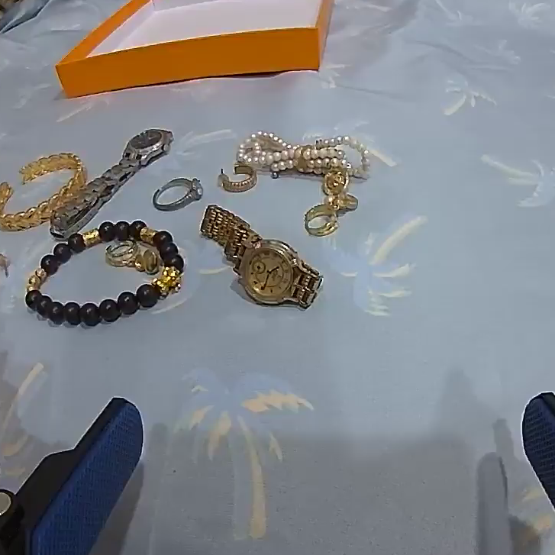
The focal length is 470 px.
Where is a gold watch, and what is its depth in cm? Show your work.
Position in the image: (269, 266)
Opposite edges: (242, 285), (268, 239)
Size in pixels = √((268 − 242)² + (285 − 239)²) = 53 px
True size ≈ 1.9 cm
Depth = focal length × true size ÷ size in pixels = 470 × 1.9 ÷ 53 = 16.8 cm
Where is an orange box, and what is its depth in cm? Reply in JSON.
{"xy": [222, 43], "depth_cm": 28.2}
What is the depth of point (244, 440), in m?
0.132
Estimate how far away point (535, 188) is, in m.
0.211
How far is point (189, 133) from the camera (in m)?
0.254
